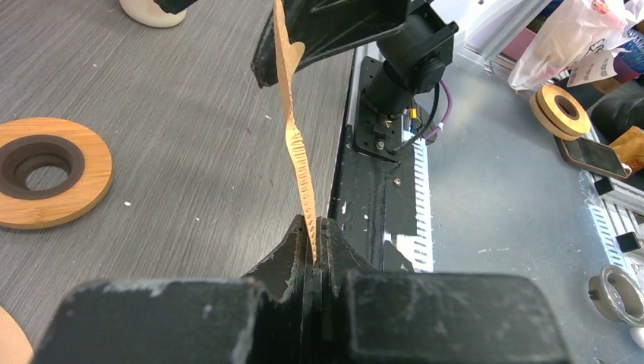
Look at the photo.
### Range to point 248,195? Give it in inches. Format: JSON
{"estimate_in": 13.6}

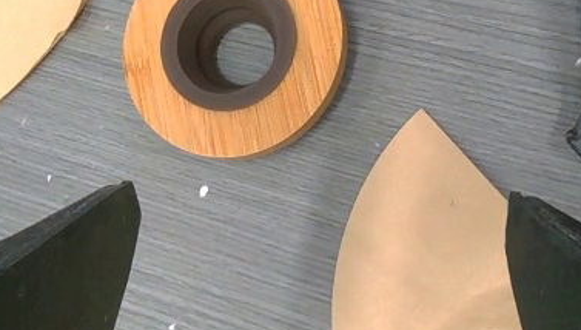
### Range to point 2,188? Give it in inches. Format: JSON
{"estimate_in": 13.3}

